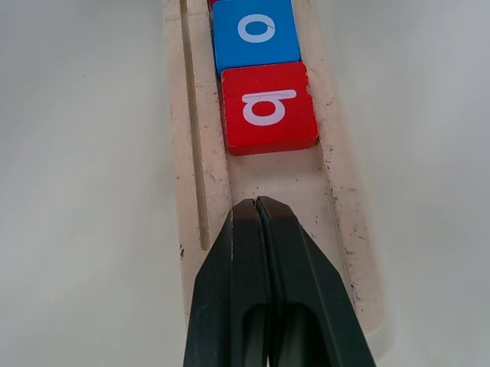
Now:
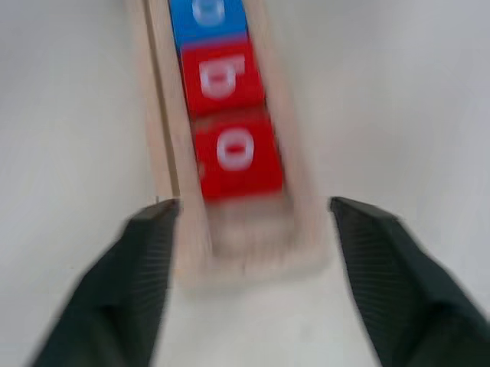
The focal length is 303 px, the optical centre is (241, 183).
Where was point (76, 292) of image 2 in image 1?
on the gripper
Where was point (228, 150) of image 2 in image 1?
moved
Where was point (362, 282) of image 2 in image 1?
on the gripper
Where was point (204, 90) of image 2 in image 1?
moved
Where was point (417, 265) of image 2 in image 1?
on the gripper
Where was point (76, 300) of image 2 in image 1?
on the gripper
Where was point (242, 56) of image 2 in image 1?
moved
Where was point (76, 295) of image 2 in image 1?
on the gripper
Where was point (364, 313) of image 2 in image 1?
on the gripper
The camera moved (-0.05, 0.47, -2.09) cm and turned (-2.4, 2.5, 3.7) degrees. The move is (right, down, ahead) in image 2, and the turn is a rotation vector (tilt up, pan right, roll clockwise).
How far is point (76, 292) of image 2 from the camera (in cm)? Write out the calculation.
Match in image 1: it moves with the camera, so can't triangulate
Depth by eye ≈ 6.3 cm
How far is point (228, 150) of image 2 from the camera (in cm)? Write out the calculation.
Match in image 1: it moved, so can't triangulate
Depth by eye ≈ 11.6 cm
